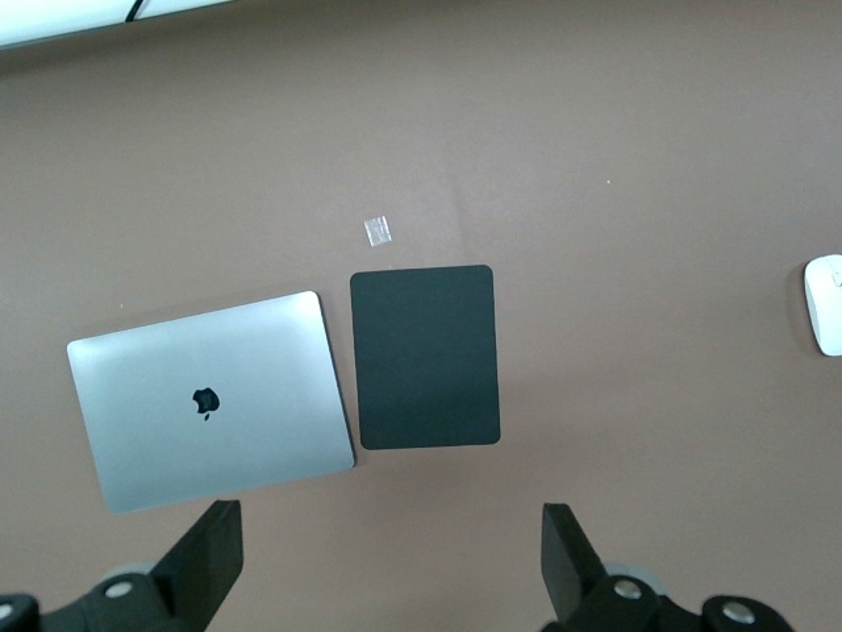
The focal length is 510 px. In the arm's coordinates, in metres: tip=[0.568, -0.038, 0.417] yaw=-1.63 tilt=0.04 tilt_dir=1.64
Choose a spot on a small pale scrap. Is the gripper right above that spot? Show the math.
Small pale scrap: at (379, 231)
Spot straight below the gripper: (432, 341)
Gap right in the image ~ -0.058 m
Gap up in the image ~ 0.127 m
Image right, in the arm's axes = (cos(yaw), sin(yaw)) = (cos(-1.63), sin(-1.63)) = (-0.059, -0.998)
Image up, in the arm's axes = (-sin(yaw), cos(yaw)) = (0.998, -0.059)
Move = gap right * image right + gap up * image up = -0.058 * (-0.059, -0.998) + 0.127 * (0.998, -0.059) = (0.130, 0.050) m
New position = tip + move = (0.568, -0.038) + (0.130, 0.050) = (0.698, 0.012) m
Length of the move = sqrt(0.130**2 + 0.050**2) = 0.139 m
Lined up (within 0.02 m)? 0.139 >= 0.02, so no
